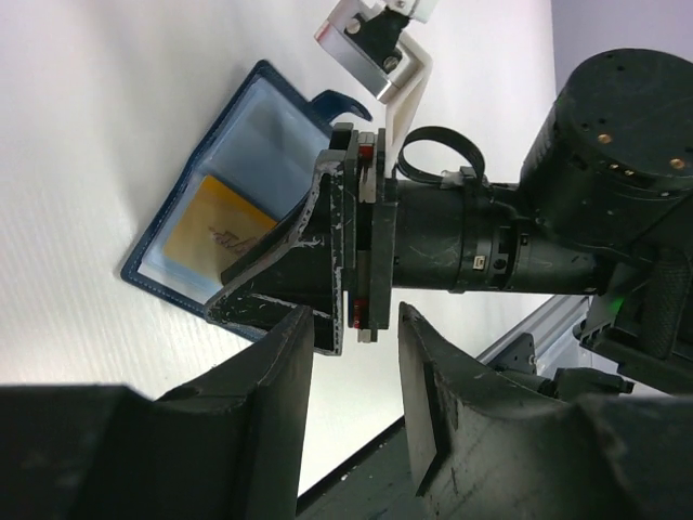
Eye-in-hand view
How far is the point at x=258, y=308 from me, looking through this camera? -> 225 millimetres
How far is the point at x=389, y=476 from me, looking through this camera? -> 392 millimetres
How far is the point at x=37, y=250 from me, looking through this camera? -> 207 millimetres
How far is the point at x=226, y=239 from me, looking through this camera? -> 262 millimetres
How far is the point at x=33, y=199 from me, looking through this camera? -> 204 millimetres
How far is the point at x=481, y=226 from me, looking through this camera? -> 194 millimetres
